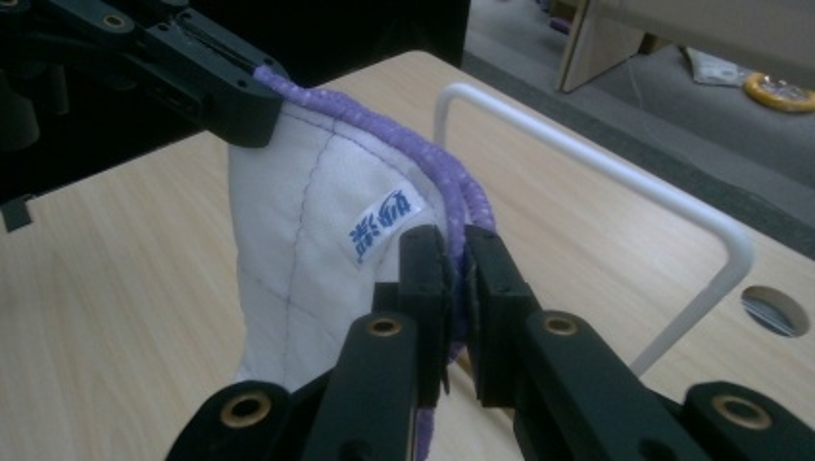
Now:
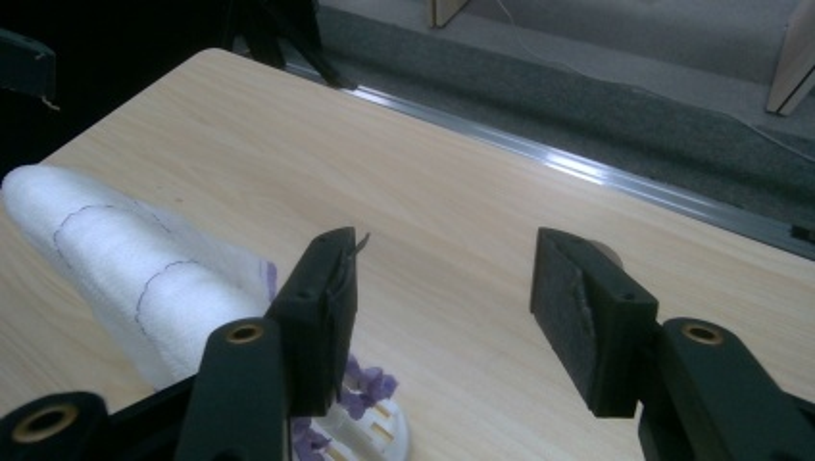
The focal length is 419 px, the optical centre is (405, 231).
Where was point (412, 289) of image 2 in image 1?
[600, 282]
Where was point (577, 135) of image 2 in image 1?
hidden
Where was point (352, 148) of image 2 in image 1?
[546, 158]
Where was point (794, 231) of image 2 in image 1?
out of view
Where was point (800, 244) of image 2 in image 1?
out of view
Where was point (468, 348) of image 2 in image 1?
hidden
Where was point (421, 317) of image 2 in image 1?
[609, 307]
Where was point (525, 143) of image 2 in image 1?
hidden
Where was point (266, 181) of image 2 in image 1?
[468, 163]
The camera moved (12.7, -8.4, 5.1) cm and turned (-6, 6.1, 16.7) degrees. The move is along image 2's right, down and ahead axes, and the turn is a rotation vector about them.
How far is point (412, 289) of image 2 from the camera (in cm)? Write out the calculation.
Match in image 1: (600, 282)
Lens distortion: small
Without the rotation = (600, 282) rotated by (6, -6.1, -16.7) degrees = (548, 188)
Parallax in x = 548 − 412 = 136 px
Pixels from centre = 548 − 405 = 143 px
Depth = (focal length × move right − pixels from centre × move ahead) / parallax = (419 × 12.7 − 143 × 5.1) / 136 = (5321.3 − 729.3) / 136 = 4592 / 136 = 33.8 cm
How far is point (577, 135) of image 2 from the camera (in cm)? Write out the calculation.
Match in image 1: hidden, so can't triangulate
Estimated depth ≈ 126.8 cm
